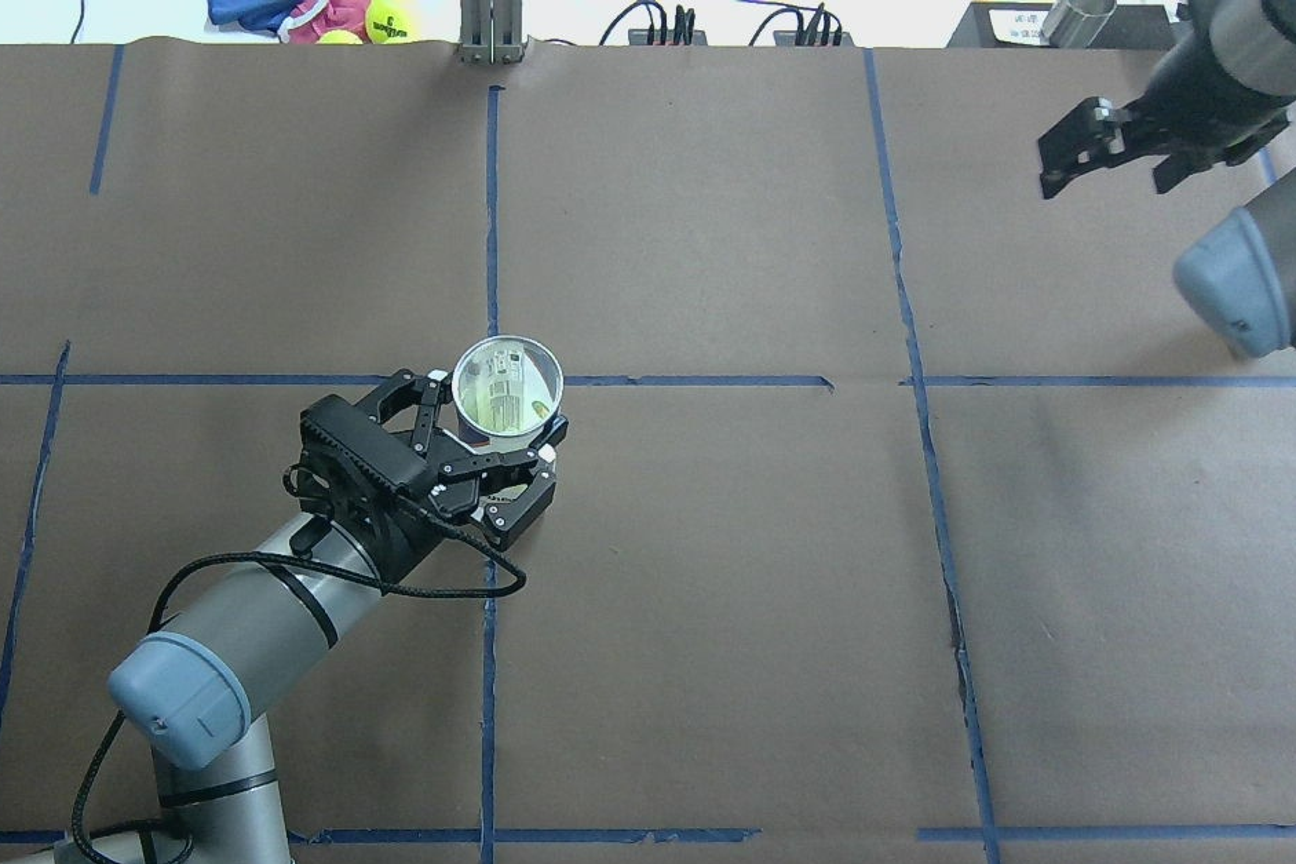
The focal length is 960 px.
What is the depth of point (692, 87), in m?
1.023
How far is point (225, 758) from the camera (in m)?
0.608
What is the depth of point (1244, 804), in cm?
76.9
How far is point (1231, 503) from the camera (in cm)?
85.7
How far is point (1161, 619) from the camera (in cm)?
82.3
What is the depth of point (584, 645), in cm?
80.8
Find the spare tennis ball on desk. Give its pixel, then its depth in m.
(384, 21), 1.122 m
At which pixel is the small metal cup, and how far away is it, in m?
(1069, 22), 1.072 m
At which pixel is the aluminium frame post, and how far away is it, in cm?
(490, 33), 99.2 cm
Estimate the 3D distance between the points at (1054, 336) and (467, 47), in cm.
65.7
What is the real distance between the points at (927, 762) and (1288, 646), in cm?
33.8
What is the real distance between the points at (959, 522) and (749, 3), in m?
0.733
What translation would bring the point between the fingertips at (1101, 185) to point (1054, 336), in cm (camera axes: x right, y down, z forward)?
5.6, 9.2, 16.5
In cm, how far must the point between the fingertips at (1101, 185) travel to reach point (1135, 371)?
22.9
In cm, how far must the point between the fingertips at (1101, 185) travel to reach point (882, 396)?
23.7
